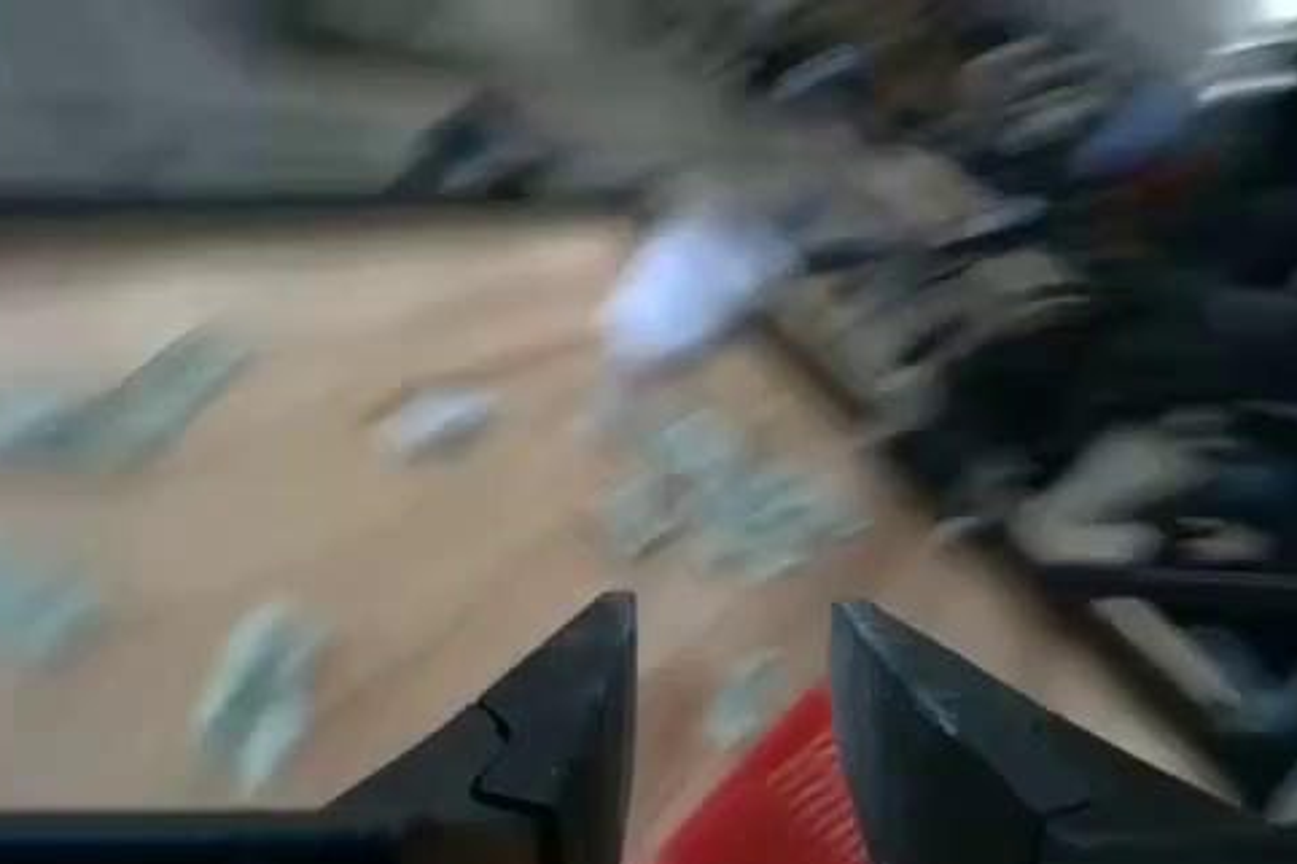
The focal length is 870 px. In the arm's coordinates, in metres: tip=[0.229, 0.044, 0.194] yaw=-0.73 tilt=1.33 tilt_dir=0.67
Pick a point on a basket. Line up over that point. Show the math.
Basket: at (770, 835)
Where the gripper would land: below the image
Gap right in the image ~ 0.163 m
Gap up in the image ~ 0.121 m
Image right, in the arm's axes = (cos(yaw), sin(yaw)) = (cos(-0.73), sin(-0.73)) = (0.745, -0.667)
Image up, in the arm's axes = (-sin(yaw), cos(yaw)) = (0.667, 0.745)
Move = gap right * image right + gap up * image up = 0.163 * (0.745, -0.667) + 0.121 * (0.667, 0.745) = (0.202, -0.019) m
New position = tip + move = (0.229, 0.044) + (0.202, -0.019) = (0.431, 0.025) m
Length of the move = sqrt(0.202**2 + (-0.019)**2) = 0.203 m
Lined up to begin with (within 0.02 m)? 0.203 >= 0.02, so no
